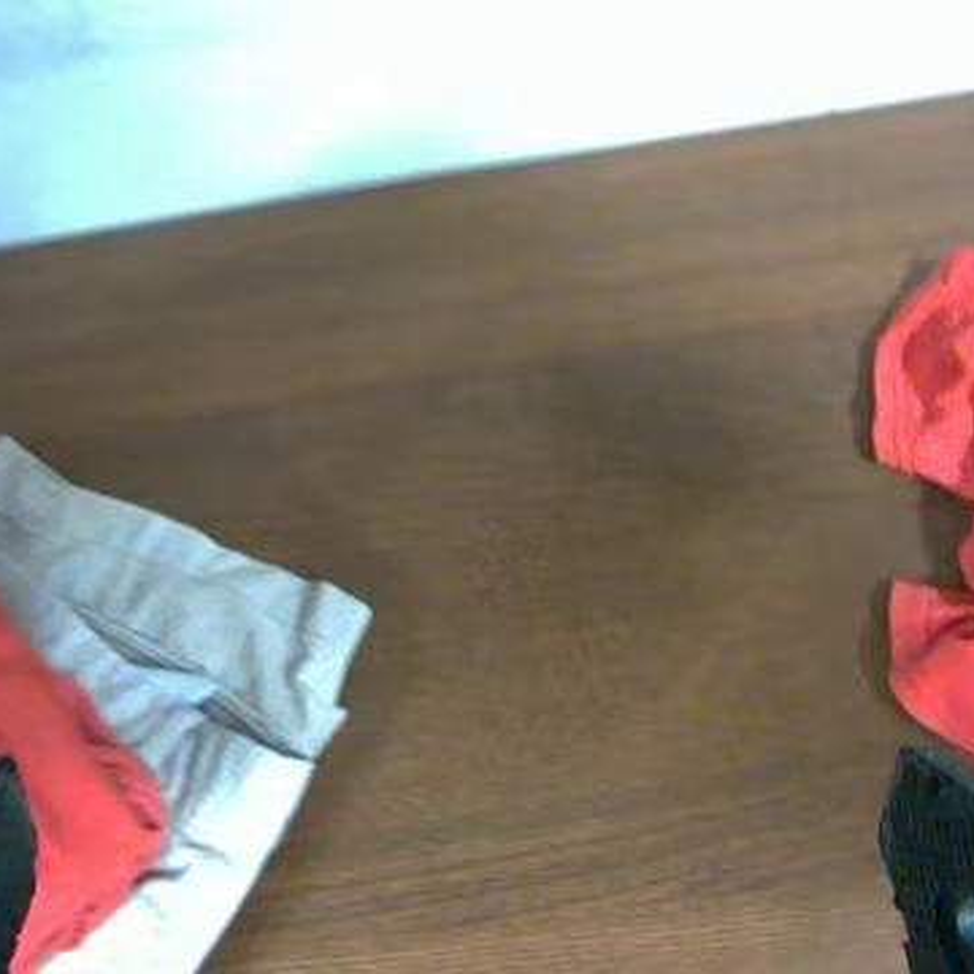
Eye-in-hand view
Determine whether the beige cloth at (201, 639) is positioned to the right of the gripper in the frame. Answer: no
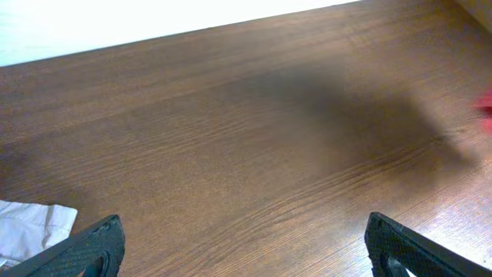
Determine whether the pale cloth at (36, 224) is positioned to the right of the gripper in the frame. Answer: no
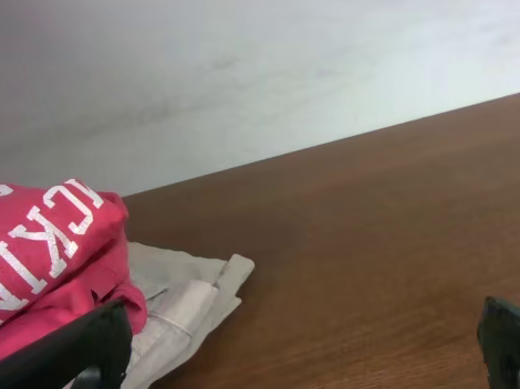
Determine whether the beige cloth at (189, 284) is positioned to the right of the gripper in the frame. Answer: no
